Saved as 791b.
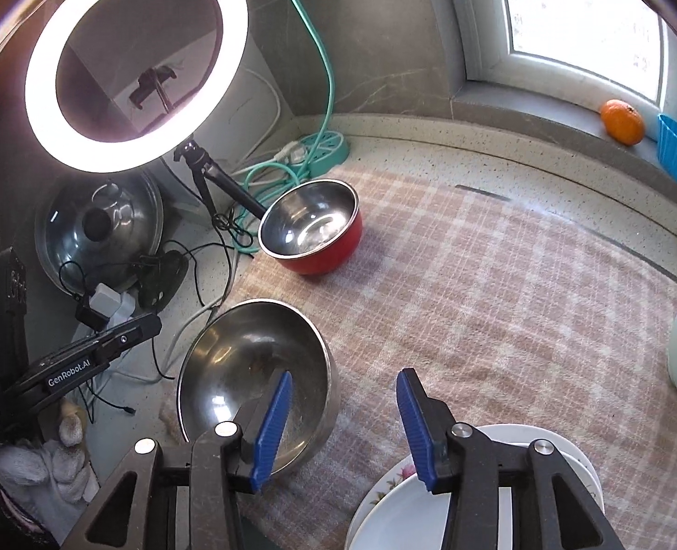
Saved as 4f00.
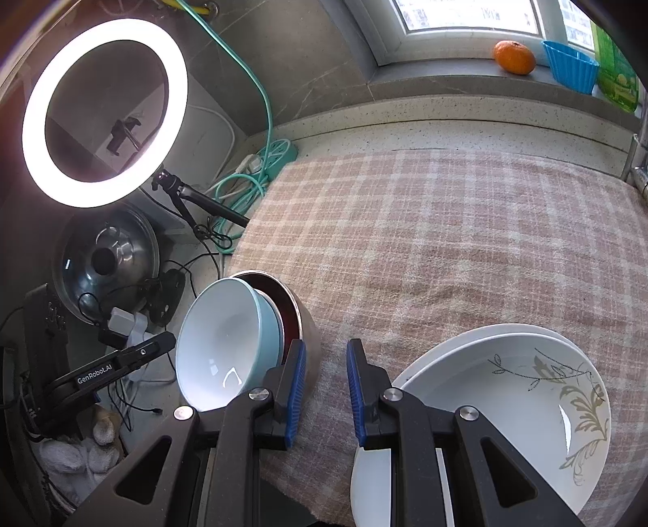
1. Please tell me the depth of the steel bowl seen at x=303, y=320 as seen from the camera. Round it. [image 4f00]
0.18 m
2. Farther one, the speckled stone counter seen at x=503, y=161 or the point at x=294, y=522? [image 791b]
the speckled stone counter seen at x=503, y=161
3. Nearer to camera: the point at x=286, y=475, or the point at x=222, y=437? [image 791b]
the point at x=222, y=437
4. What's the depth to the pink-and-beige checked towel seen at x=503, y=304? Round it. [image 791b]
0.22 m
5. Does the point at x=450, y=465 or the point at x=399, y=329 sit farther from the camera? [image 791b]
the point at x=399, y=329
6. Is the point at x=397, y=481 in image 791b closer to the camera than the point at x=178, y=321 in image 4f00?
yep
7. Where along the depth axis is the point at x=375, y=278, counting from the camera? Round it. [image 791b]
0.28 m
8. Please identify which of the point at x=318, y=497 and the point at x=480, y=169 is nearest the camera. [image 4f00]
the point at x=318, y=497
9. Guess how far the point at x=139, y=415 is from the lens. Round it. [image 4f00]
0.36 m
